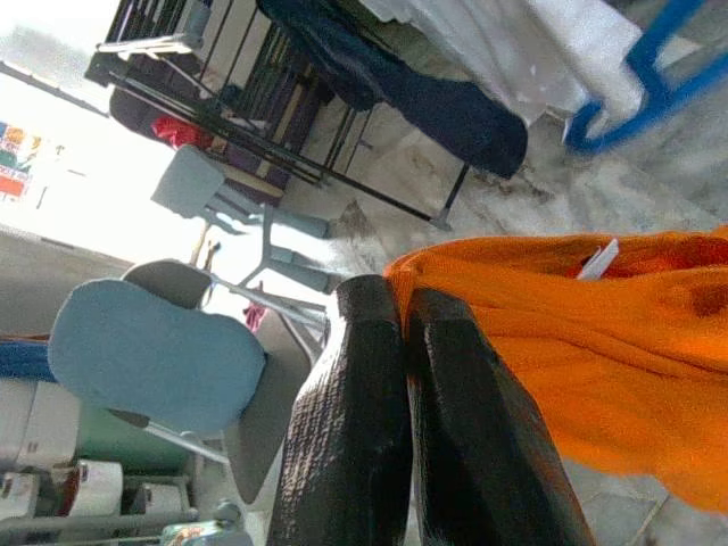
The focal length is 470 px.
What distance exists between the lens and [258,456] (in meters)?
0.890

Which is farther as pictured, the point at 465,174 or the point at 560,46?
the point at 465,174

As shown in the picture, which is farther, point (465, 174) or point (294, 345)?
point (465, 174)

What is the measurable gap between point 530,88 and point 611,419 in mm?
739

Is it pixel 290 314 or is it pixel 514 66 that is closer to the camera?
pixel 514 66

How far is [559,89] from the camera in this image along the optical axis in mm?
749

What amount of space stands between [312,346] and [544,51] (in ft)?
2.139

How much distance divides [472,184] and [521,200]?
0.573ft

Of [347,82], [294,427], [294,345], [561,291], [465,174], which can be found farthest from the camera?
[465,174]

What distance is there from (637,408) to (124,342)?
3.276 feet

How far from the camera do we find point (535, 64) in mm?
711

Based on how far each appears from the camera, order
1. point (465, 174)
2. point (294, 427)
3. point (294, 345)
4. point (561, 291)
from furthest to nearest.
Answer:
point (465, 174)
point (294, 345)
point (561, 291)
point (294, 427)

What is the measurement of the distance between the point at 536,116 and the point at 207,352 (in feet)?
2.563

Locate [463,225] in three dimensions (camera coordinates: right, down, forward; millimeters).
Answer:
(254, -122, 1191)

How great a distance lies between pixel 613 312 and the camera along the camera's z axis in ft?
0.387

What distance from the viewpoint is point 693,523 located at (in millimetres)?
675

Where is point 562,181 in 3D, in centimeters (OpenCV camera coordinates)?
(43.3, -20.1, 100.3)

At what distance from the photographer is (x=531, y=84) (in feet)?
2.408

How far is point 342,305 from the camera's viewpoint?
0.083 meters

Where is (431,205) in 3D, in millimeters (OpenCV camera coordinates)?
(186, -191, 1300)

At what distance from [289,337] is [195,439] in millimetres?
364

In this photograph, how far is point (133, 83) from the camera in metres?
1.092

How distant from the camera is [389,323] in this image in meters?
0.074
